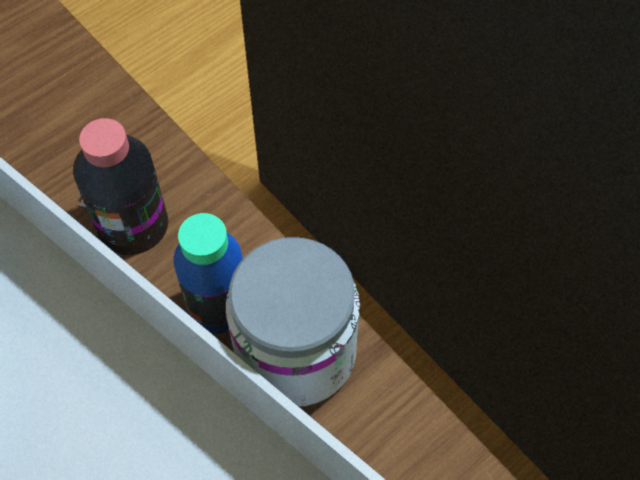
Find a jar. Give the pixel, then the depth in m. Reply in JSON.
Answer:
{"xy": [295, 317], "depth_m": 0.601}

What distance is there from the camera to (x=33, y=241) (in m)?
0.737

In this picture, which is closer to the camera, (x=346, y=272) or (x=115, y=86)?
(x=346, y=272)

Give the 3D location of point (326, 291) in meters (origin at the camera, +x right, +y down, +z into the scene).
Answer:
(0.004, 0.032, 0.609)

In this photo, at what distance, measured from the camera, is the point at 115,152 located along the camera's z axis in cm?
64.1

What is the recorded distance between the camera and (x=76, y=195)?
0.759m

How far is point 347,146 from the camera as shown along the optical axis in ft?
3.898

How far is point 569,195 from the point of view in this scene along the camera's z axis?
2.839 ft

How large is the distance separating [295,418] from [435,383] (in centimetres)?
80.8

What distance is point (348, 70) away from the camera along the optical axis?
1.064m

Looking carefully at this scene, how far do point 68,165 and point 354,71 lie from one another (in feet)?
1.264

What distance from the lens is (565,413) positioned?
1.148 meters

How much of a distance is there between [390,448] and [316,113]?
617mm

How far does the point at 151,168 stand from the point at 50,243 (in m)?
0.116

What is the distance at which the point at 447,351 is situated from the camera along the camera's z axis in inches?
52.51

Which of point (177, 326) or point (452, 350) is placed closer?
point (177, 326)

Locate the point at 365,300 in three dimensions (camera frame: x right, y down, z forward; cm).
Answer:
(6.7, 8.8, 144.4)

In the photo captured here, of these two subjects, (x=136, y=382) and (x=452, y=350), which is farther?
(x=452, y=350)
